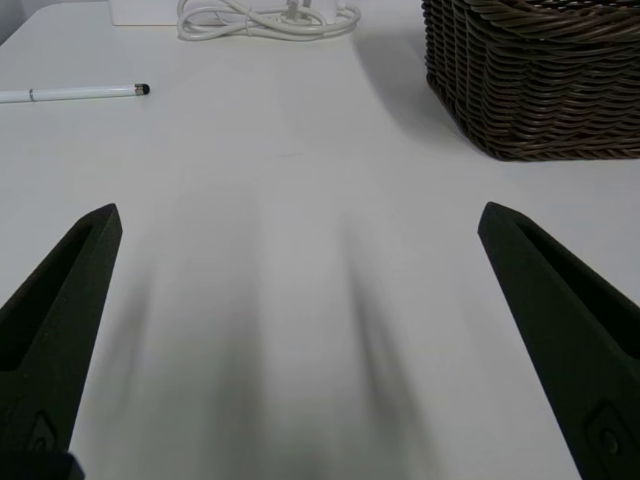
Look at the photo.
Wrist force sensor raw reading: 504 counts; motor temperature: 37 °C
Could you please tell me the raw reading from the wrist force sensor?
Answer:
The wrist force sensor's raw reading is 504 counts.
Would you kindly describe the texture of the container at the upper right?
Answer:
It has a woven, wicker-like texture.
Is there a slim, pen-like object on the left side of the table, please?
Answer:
Yes, there is a slim, pen-like object on the left side of the table.
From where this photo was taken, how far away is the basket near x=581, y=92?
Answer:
29.6 centimetres
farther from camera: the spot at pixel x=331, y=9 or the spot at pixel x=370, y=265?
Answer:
The spot at pixel x=331, y=9
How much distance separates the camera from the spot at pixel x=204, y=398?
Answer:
19.7 centimetres
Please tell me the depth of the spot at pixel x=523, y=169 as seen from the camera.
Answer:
33.6 centimetres
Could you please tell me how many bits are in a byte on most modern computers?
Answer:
Eight bits
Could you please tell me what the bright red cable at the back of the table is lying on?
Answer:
The cable is actually white, and it is lying on the white tabletop.
